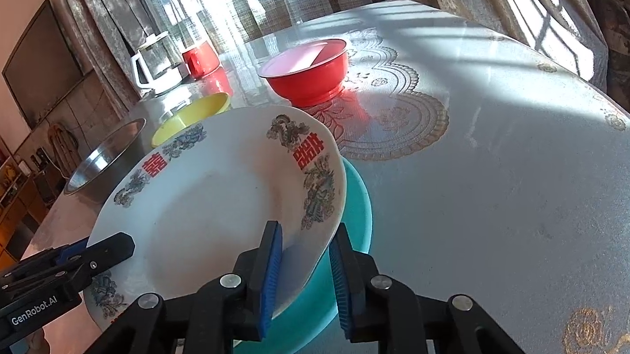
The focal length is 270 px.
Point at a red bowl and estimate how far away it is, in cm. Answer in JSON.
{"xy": [307, 74], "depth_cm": 27.3}
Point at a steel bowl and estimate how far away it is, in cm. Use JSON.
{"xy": [104, 158], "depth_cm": 37.7}
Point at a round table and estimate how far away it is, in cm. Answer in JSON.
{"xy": [510, 180], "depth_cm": 14.5}
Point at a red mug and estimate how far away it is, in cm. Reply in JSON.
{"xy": [199, 61], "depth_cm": 64.1}
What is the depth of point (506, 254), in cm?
11.2
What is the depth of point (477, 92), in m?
0.231
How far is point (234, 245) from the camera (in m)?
0.158
